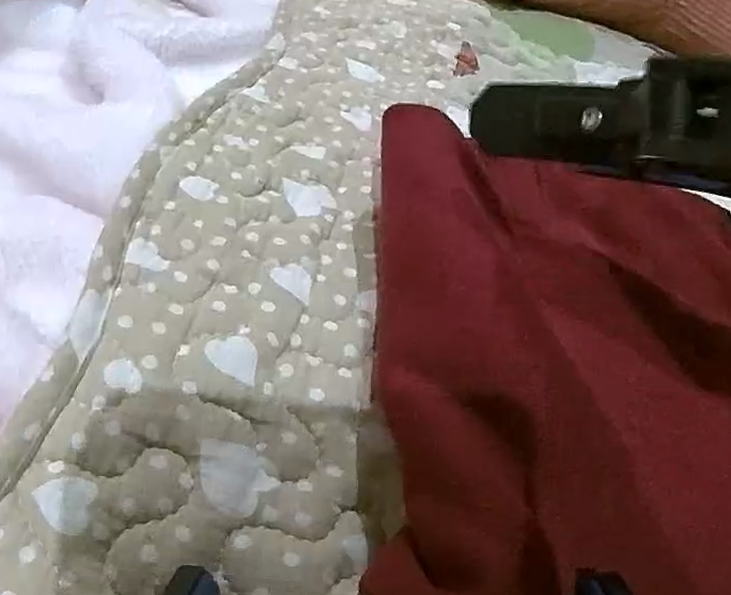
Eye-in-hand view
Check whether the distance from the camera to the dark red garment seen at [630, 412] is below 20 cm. Yes
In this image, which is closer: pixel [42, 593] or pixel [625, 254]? Pixel [42, 593]
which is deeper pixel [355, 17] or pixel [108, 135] Pixel [355, 17]
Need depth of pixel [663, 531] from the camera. 13.3 cm
